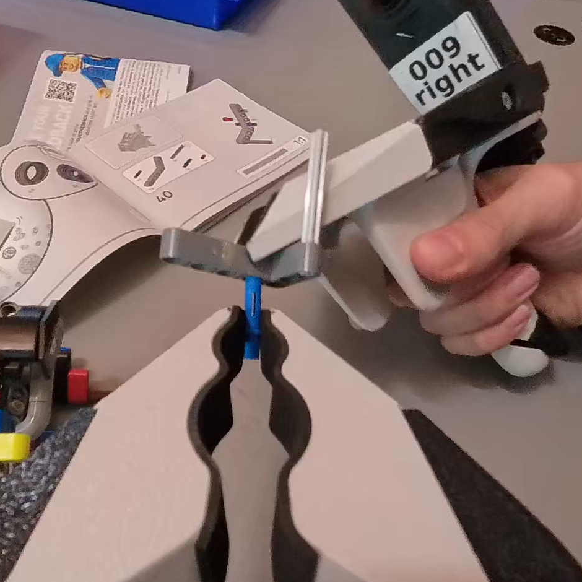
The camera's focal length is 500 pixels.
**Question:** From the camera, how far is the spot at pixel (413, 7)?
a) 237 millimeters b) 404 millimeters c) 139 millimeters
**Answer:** a) 237 millimeters

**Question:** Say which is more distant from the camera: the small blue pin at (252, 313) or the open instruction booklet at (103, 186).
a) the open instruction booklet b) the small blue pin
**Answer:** a) the open instruction booklet

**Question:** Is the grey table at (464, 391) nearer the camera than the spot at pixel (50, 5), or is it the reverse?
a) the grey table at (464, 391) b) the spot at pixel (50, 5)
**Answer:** a) the grey table at (464, 391)

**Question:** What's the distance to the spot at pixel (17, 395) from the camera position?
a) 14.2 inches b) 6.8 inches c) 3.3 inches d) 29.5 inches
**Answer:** b) 6.8 inches

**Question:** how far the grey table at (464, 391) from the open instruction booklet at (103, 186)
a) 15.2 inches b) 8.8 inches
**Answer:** b) 8.8 inches

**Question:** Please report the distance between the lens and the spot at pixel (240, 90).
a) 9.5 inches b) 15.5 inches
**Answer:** b) 15.5 inches

